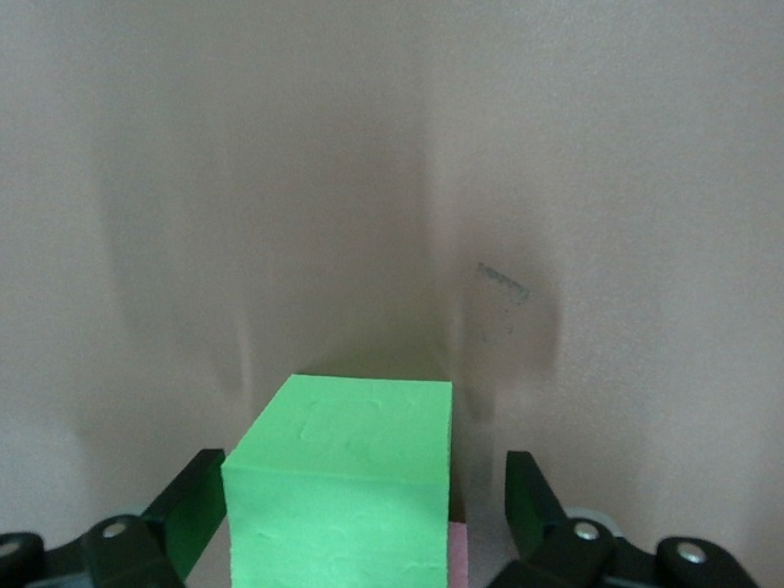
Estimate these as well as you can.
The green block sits 49 millimeters from the gripper's fingertips.
